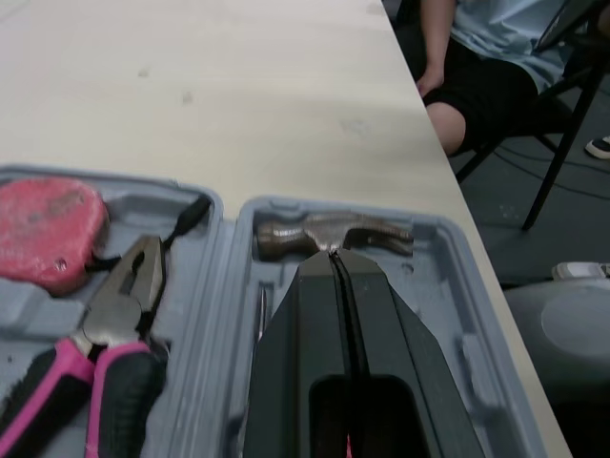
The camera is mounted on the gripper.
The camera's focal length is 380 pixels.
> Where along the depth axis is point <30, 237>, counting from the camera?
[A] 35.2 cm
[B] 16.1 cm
[B] 16.1 cm
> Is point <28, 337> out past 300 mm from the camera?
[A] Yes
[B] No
[B] No
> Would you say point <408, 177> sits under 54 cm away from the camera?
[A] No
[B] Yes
[B] Yes
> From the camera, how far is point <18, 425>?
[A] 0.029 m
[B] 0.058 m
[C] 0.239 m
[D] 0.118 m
[D] 0.118 m
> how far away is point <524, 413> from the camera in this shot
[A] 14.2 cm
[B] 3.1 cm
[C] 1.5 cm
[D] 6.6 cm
[A] 14.2 cm
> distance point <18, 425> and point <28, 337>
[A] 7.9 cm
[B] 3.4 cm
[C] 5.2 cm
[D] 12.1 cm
[B] 3.4 cm
